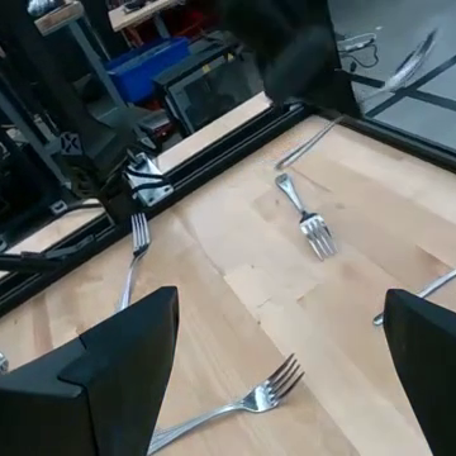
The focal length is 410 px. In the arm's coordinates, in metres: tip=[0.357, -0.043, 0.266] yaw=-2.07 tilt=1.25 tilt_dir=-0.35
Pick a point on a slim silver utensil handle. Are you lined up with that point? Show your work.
Slim silver utensil handle: at (176, 431)
Going straight down, the gripper lands: below the image
Error right in the image: about -0.197 m
Error up in the image: about 0.099 m
Image right, in the arm's axes = (cos(yaw), sin(yaw)) = (cos(-2.07), sin(-2.07)) = (-0.479, -0.878)
Image up, in the arm's axes = (-sin(yaw), cos(yaw)) = (0.878, -0.479)
Move = error right * image right + error up * image up = -0.197 * (-0.479, -0.878) + 0.099 * (0.878, -0.479) = (0.181, 0.126) m
Target = tip + move = (0.357, -0.043) + (0.181, 0.126) = (0.538, 0.083) m
Length of the move = sqrt(0.181^2 + 0.126^2) = 0.221 m
Lined up (within 0.02 m)? 0.221 >= 0.02, so no
